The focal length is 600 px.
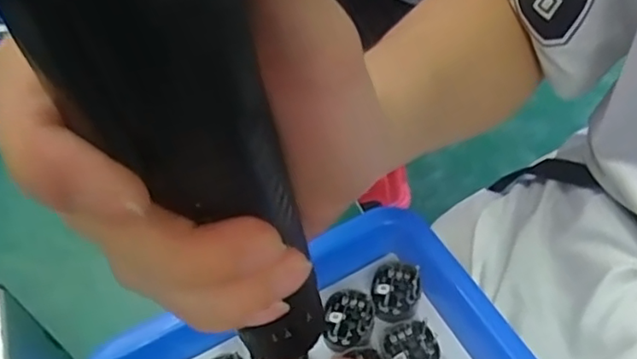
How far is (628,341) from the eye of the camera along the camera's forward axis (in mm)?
325

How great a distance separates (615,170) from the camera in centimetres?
32.3

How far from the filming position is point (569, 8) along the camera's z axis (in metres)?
0.29

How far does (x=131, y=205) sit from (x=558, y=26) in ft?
0.84

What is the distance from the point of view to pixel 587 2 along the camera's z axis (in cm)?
29.0

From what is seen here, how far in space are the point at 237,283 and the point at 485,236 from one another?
0.32m

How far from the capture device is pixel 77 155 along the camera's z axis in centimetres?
12.3

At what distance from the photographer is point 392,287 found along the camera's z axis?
291 mm

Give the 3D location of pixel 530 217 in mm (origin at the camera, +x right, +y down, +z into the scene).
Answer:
(150, 27, 409)

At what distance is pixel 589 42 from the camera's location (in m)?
0.31

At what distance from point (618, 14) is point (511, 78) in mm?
63

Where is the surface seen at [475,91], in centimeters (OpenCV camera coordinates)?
(7.8, -4.4, 29.2)

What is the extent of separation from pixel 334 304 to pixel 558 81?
18.3cm

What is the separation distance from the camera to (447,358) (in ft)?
0.87

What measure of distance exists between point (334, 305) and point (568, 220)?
189 millimetres

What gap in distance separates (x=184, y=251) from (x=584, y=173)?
0.35 meters

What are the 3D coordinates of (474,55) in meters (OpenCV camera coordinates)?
(0.078, -0.062, 0.295)

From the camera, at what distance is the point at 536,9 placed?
12.14 inches
